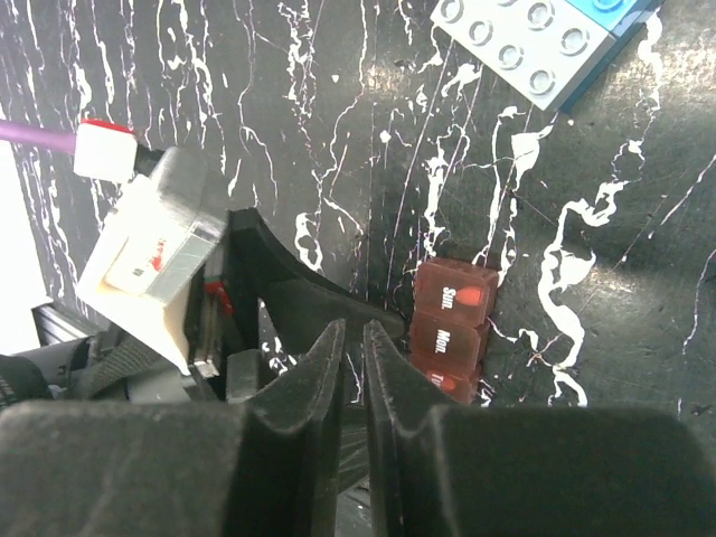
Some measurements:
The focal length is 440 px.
Camera-to-point at column 228, row 310 range?
[A] 19 centimeters [B] 91 centimeters [C] 42 centimeters
=> A
Estimate depth: the point at column 639, row 276.
[A] 29 centimeters [B] 20 centimeters [C] 42 centimeters [D] 13 centimeters
=> B
The point at column 638, row 434 is how far from the camera? Use cm. No need to be exact.
=> 3 centimeters
depth from camera for the point at column 204, row 55
[A] 32 centimeters [B] 66 centimeters
=> A
Depth of the point at column 253, row 310 from the viewer?
[A] 32 centimeters [B] 10 centimeters [C] 22 centimeters [D] 15 centimeters
=> C
I'm trying to tell which is farther from the camera, the point at column 680, row 219 or the point at column 218, row 133.
[A] the point at column 218, row 133 [B] the point at column 680, row 219
=> A
